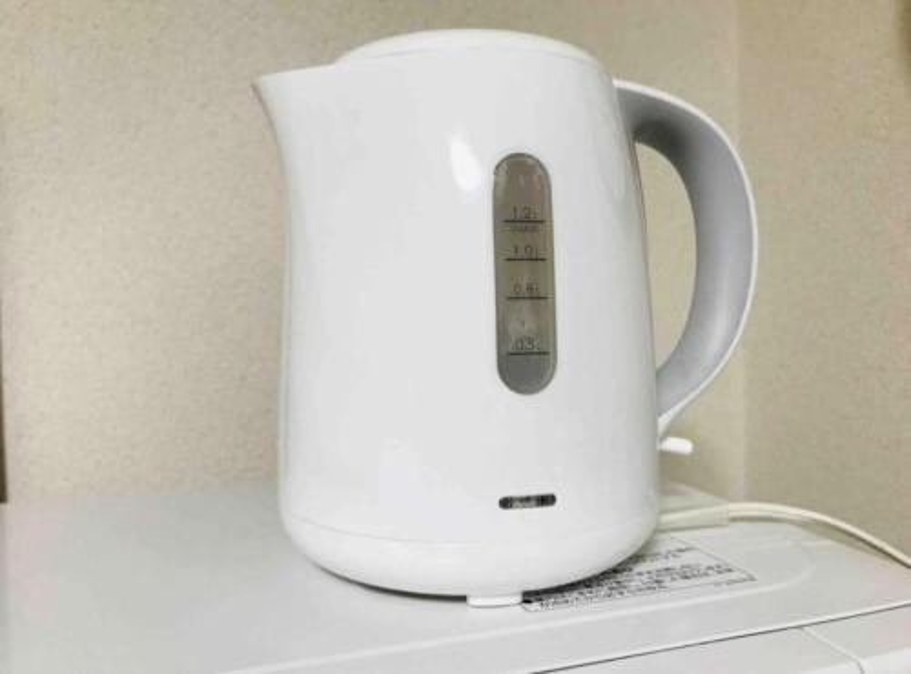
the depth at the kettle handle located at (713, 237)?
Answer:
55.9 centimeters
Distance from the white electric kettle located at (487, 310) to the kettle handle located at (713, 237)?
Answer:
13.2 centimeters
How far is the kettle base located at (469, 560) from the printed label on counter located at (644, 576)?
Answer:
8.5 centimeters
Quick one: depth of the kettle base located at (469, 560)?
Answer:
47.4 centimeters
